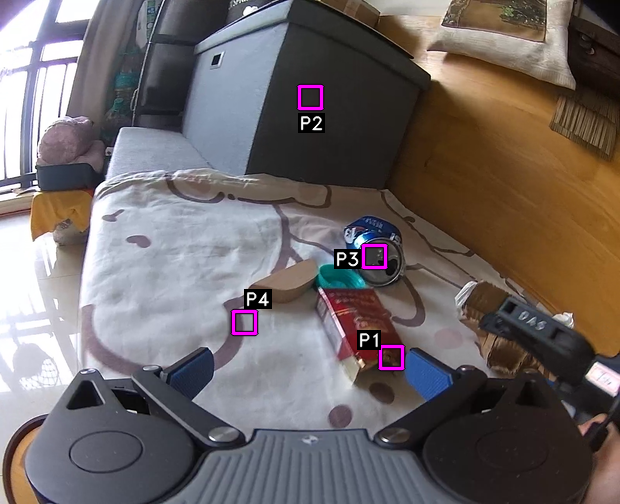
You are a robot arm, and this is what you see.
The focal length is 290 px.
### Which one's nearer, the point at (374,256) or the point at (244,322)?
point at (244,322)

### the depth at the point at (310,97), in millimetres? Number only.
412

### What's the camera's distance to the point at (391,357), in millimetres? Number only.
197

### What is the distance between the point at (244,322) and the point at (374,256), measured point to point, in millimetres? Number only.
164

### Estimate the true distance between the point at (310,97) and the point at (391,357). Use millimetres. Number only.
427

